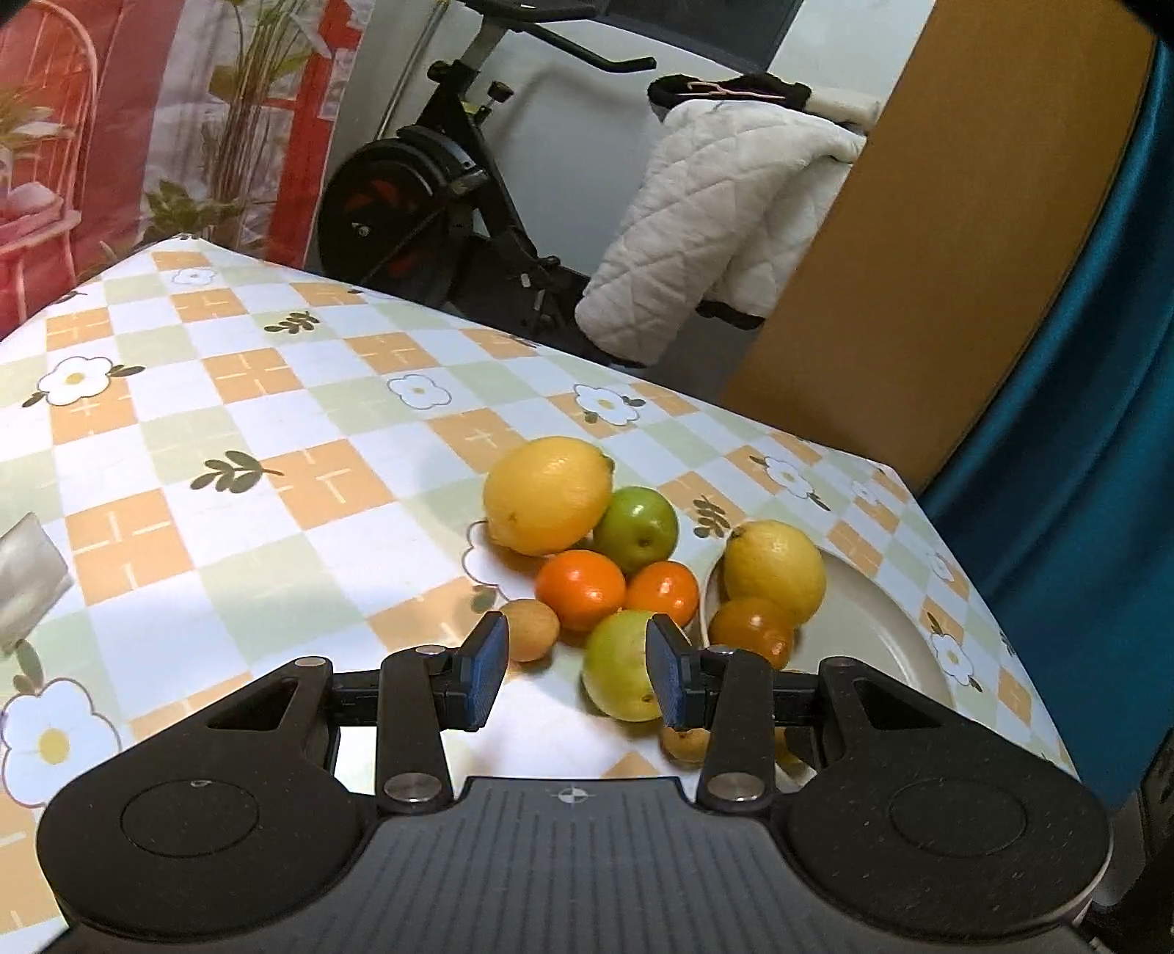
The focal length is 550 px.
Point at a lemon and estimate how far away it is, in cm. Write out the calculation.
Position in the image: (547, 492)
Edges: (482, 497), (612, 497)
Size in pixels = 612 - 482 = 130 px
Real size ≈ 6.2 cm
Distance from the camera = focal length · real size / size in pixels = 550 · 6.2 / 130 = 26.2 cm
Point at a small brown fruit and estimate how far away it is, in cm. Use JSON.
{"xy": [530, 630], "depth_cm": 22.0}
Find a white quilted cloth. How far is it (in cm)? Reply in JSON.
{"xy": [705, 221], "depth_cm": 71.6}
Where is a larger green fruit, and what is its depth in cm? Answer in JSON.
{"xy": [621, 665], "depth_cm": 20.6}
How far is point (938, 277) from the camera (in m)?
0.526
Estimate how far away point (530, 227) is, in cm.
129.2
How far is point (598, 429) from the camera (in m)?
0.408
